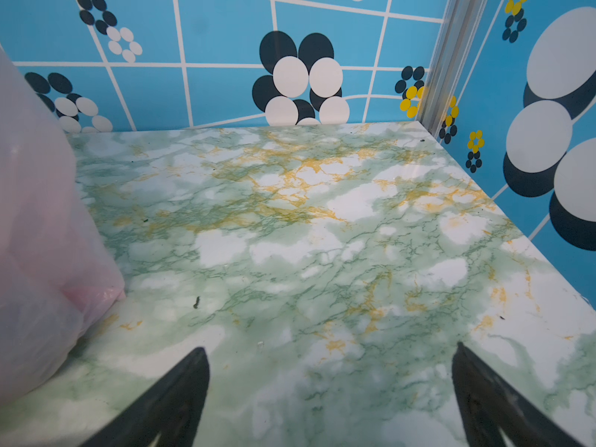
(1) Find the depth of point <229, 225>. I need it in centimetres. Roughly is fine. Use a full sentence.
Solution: Measured from the camera, point <229, 225> is 26 cm away.
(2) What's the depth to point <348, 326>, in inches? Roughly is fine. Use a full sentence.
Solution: The camera is separated from point <348, 326> by 7 in.
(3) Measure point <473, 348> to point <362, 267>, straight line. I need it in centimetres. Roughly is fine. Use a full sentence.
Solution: In the real scene, point <473, 348> and point <362, 267> are separated by 10 cm, point to point.
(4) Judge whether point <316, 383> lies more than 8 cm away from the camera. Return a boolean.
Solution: true
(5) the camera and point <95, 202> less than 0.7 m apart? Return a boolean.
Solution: true
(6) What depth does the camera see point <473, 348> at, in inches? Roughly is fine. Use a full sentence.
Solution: In this image, the depth of point <473, 348> is roughly 7 in.
